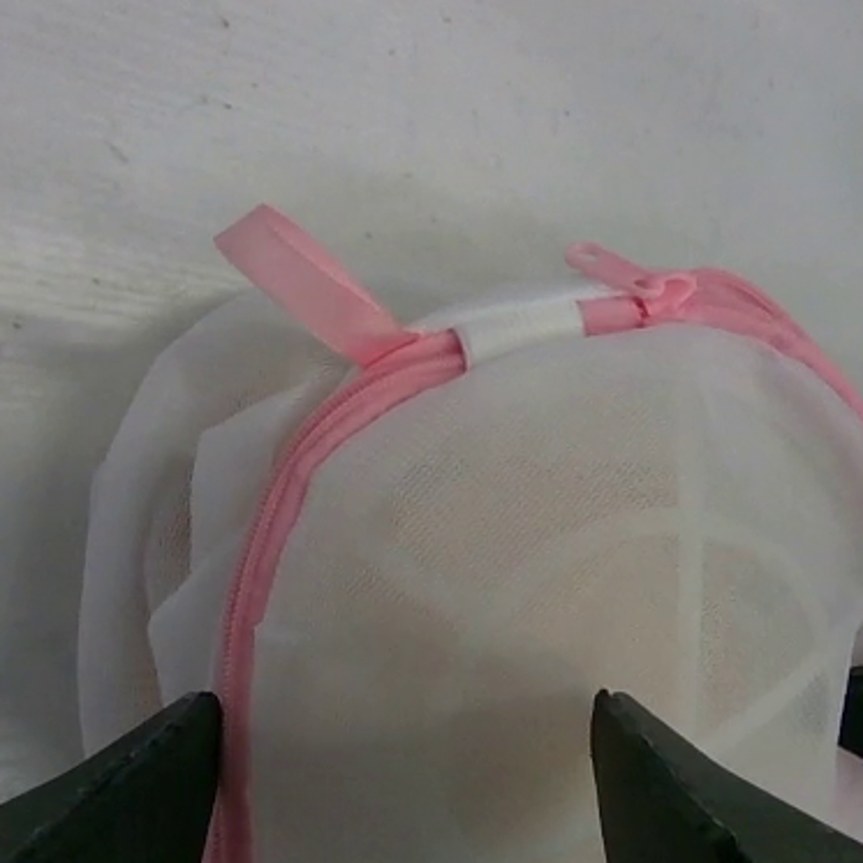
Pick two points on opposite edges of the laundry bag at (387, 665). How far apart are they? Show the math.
Actual span ≈ 15.9 cm
Edge pixels: (80, 628), (838, 720)
Apparent span = √((838 − 80)² + (720 − 628)²) = 764 px
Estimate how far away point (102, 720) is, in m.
0.198
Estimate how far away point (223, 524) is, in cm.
15.9
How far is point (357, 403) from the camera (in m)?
0.147
